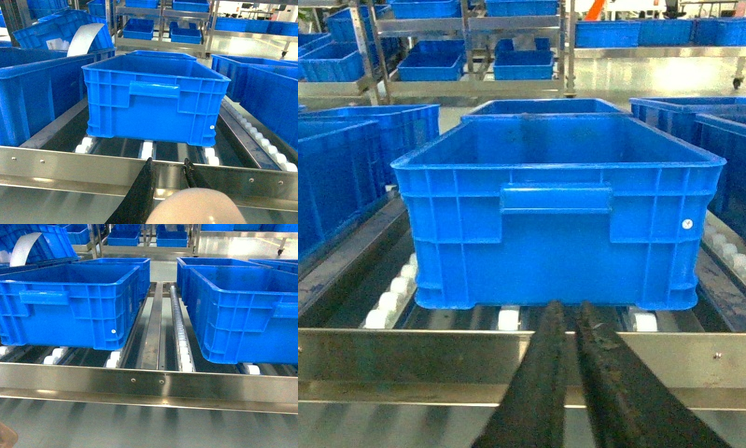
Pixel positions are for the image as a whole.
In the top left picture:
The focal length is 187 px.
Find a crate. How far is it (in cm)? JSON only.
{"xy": [153, 102], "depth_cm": 39.8}
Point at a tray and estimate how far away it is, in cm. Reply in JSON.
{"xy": [153, 115], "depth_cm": 41.1}
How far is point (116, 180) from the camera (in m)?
0.36
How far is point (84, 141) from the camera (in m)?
0.43
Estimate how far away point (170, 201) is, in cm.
7.0
